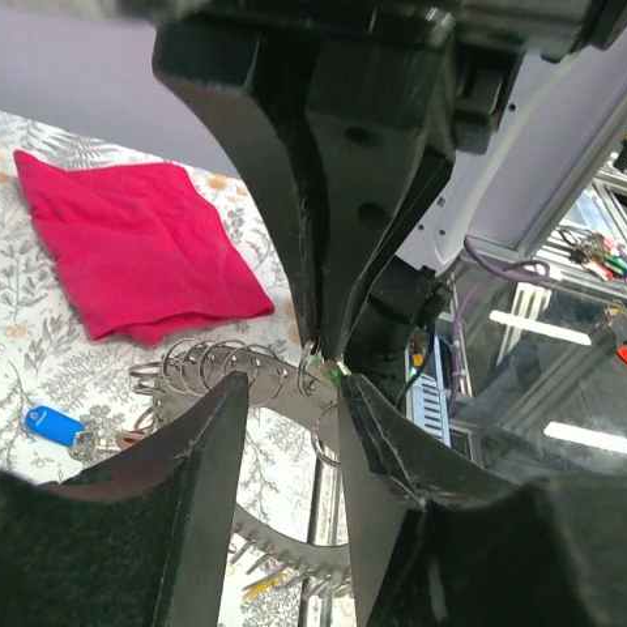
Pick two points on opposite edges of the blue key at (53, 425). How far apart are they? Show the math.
Physical span ≈ 4.3 cm
Endpoints: (28, 414), (76, 435)
Span in pixels = √((76 - 28)² + (435 - 414)²) = 52 px
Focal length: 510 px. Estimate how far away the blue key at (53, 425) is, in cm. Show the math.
Distance from the camera = focal length × physical span / span in pixels = 510 × 4.3 / 52 = 42.2 cm
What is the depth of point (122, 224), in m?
0.581
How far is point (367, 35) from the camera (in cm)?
7.7
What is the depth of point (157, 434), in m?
0.095
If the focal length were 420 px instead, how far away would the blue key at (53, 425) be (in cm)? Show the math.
Distance from the camera = focal length × physical span / span in pixels = 420 × 4.3 / 52 = 34.7 cm
